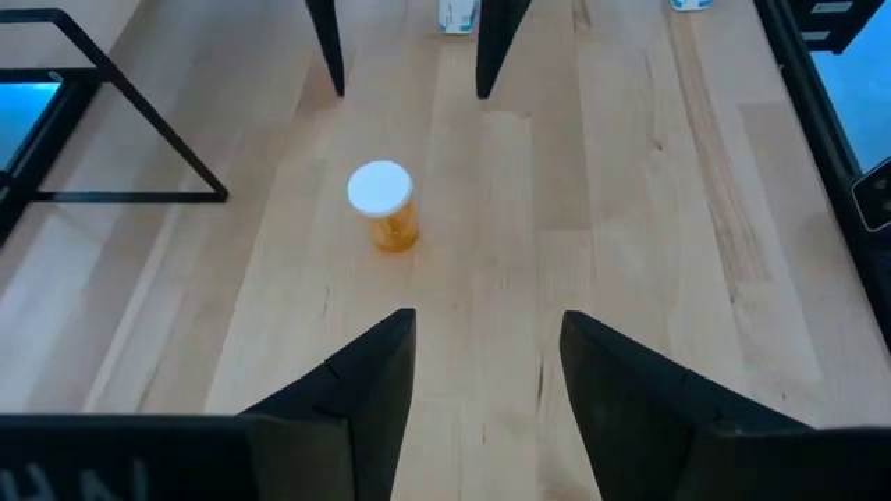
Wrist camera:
**left or right of the jaws: the small orange pill bottle at column 379, row 187
A: left B: right**
A

**Could you estimate how far the small orange pill bottle at column 379, row 187 is from the camera?
A: 12.6 inches B: 8.9 inches**
A

